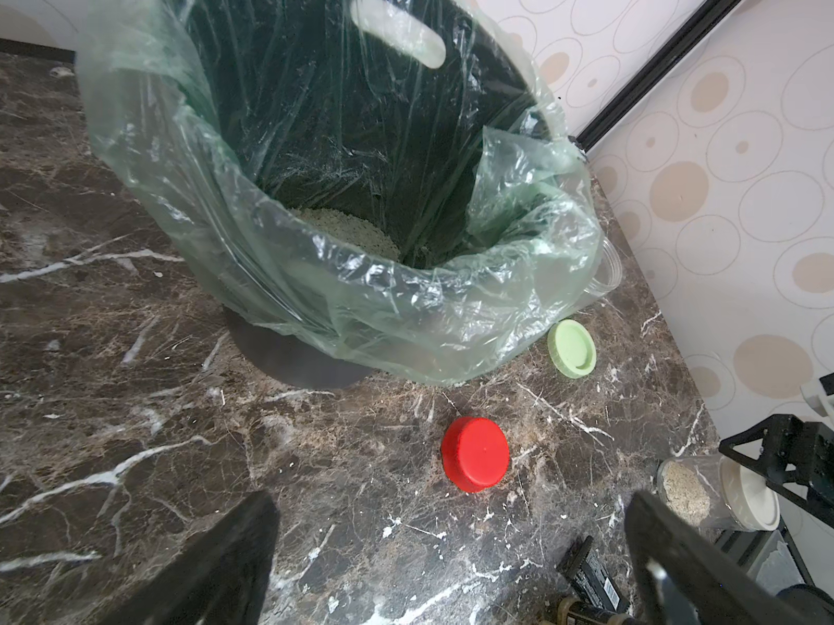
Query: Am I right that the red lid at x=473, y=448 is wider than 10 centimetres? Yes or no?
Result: no
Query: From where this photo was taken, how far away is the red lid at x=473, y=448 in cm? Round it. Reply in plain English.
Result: From the viewpoint of this photo, the red lid at x=473, y=448 is 36 centimetres away.
